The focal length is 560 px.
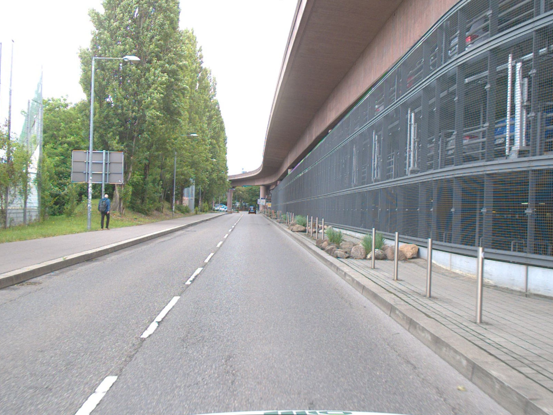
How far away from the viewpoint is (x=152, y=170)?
62.0 meters

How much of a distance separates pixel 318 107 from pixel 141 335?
4413 cm

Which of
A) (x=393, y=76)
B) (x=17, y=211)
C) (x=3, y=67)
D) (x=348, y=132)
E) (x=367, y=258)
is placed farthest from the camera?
(x=348, y=132)

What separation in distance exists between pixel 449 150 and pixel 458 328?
8900 millimetres

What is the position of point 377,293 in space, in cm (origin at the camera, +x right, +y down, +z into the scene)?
(168, 137, 930)

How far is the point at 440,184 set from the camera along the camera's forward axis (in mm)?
14661

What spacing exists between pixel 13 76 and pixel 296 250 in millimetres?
15143

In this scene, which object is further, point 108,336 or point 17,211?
point 17,211

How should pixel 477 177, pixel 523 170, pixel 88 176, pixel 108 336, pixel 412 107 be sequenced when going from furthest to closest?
pixel 88 176, pixel 412 107, pixel 477 177, pixel 523 170, pixel 108 336

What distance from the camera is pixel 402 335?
6.95 metres

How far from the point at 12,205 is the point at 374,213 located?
1640 centimetres

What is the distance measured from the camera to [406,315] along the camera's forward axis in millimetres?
7589

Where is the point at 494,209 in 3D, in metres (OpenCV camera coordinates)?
(4.76, 0.05, 12.16)

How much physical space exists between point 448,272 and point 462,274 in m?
0.35

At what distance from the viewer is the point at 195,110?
7187cm

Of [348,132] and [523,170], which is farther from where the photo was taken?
[348,132]

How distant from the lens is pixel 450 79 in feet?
47.7

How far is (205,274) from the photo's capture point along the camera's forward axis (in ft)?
42.6

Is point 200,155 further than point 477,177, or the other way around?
point 200,155

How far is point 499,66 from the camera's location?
14.2 m

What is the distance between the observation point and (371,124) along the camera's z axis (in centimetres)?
2343

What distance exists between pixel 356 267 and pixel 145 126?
99.2 feet

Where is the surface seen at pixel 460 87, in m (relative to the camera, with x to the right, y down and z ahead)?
(4.50, -2.79, 13.58)
